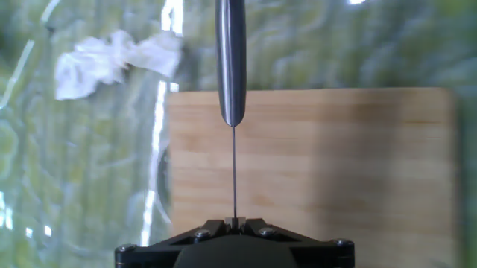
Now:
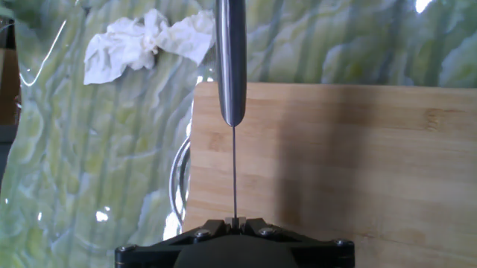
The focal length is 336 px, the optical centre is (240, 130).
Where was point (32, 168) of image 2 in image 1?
[11, 184]
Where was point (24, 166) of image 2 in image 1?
[3, 183]
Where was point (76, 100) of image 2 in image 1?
[50, 115]
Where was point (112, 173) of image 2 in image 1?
[95, 181]
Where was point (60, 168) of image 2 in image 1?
[41, 182]
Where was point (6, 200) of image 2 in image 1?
out of view
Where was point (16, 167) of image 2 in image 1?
out of view
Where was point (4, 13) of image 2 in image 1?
out of view
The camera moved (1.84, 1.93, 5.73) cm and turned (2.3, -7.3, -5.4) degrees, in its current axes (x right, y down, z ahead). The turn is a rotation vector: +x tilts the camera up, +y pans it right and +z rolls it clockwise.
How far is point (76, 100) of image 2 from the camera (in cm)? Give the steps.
Same point in image 1: (50, 115)
Lens distortion: small
With the camera's turn undone = (50, 115) rotated by (-2.3, 7.3, 5.4) degrees = (105, 114)
Disparity in x = 105 − 76 = 29 px
Pixels from centre = 105 − 240 = -135 px
Depth = (focal length × move right − pixels from centre × move ahead) / disparity = (336 × 1.84 − (-135) × 5.73) / 29 = (618.24 − (-773.55)) / 29 = 1391.79 / 29 = 48.0 cm
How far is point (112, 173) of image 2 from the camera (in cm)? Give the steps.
Same point in image 1: (95, 181)
Lens distortion: small
With the camera's turn undone = (95, 181) rotated by (-2.3, 7.3, 5.4) degrees = (138, 181)
Disparity in x = 138 − 112 = 26 px
Pixels from centre = 138 − 240 = -102 px
Depth = (focal length × move right − pixels from centre × move ahead) / disparity = (336 × 1.84 − (-102) × 5.73) / 26 = (618.24 − (-584.46)) / 26 = 1202.7 / 26 = 46.3 cm
